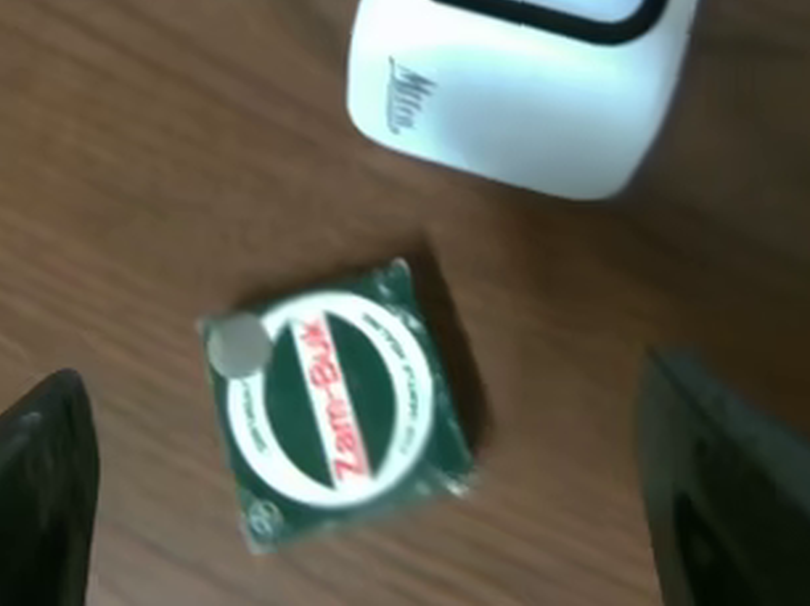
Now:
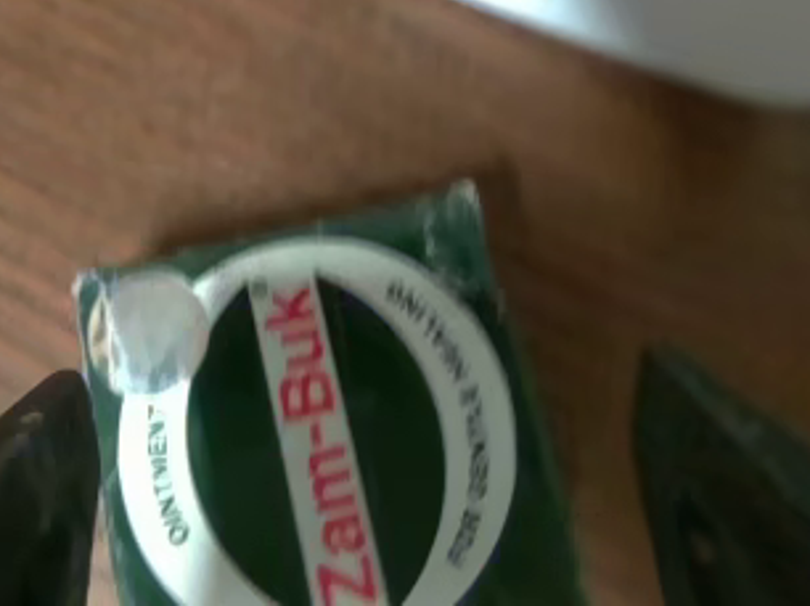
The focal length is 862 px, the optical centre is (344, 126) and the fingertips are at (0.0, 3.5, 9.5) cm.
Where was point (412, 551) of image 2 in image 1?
[381, 449]
